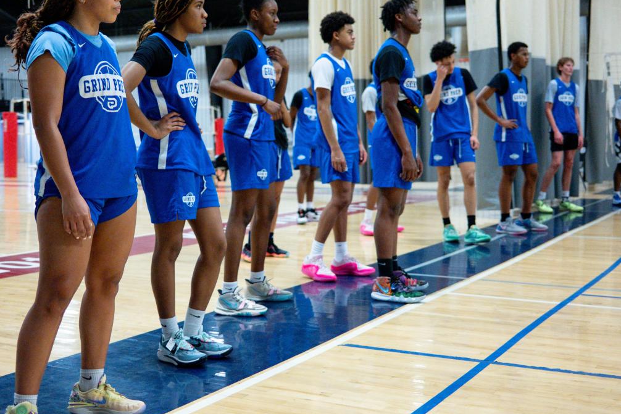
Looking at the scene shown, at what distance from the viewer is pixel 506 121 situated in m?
6.92

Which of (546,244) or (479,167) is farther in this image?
(479,167)

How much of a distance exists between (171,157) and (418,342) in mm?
1452

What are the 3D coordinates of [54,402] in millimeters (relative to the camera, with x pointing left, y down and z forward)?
(936, 714, 2598)

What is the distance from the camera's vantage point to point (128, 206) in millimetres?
2318

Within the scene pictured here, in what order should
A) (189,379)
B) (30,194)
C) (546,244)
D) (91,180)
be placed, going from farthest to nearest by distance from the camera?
(30,194)
(546,244)
(189,379)
(91,180)

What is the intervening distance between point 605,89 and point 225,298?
10.1 metres

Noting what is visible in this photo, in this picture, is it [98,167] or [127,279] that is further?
[127,279]

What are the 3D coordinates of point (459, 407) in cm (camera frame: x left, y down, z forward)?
(-53, 71, 252)

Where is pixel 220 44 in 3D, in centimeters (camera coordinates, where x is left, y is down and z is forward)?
(310, -561, 2445)

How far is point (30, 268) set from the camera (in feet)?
18.4

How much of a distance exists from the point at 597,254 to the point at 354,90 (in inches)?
103

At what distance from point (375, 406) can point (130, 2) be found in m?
22.0

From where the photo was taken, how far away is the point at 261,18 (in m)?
3.83

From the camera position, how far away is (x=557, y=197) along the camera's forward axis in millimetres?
9864

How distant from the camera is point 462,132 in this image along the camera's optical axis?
21.0 feet

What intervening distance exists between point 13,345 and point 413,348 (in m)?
1.90

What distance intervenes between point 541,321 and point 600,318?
1.13 feet

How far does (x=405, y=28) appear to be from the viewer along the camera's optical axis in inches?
168

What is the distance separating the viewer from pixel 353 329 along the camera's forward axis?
143 inches

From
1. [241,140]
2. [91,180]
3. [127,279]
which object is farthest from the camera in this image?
[127,279]

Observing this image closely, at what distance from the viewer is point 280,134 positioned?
5489mm

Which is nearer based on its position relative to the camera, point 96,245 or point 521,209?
point 96,245
